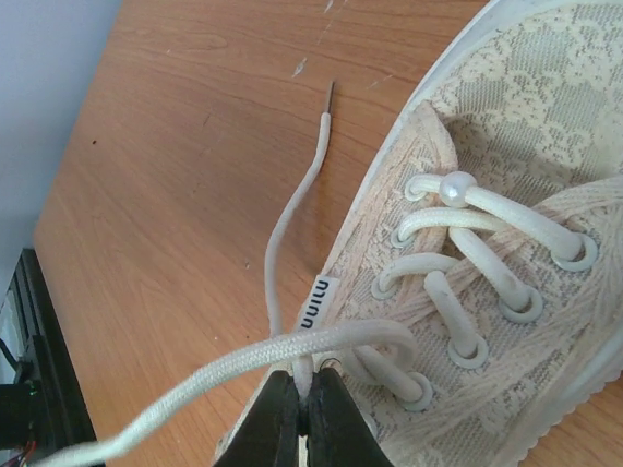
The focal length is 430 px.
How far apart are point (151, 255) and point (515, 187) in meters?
0.286

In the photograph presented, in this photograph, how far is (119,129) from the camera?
0.449 metres

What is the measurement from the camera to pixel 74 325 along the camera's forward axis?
16.52 inches

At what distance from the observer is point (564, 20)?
108 millimetres

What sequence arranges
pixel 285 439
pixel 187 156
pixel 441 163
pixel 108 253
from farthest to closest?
1. pixel 108 253
2. pixel 187 156
3. pixel 441 163
4. pixel 285 439

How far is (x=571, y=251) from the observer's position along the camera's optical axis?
9.5 centimetres

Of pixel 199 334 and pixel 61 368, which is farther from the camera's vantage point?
pixel 61 368

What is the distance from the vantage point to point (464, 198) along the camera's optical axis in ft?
0.363

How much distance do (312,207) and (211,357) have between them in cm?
11.3

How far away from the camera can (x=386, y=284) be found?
11.8 cm

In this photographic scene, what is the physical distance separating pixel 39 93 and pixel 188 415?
0.521m

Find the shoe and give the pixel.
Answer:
(516, 195)

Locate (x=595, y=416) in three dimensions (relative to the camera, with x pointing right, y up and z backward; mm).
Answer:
(84, -54, -127)

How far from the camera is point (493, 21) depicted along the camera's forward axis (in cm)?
12.1

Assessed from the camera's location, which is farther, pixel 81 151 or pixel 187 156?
pixel 81 151

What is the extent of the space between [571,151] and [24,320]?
0.650m

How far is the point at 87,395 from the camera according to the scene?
0.364 m

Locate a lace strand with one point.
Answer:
(200, 382)

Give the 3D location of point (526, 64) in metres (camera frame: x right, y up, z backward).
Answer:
(0.058, 0.045, -0.116)
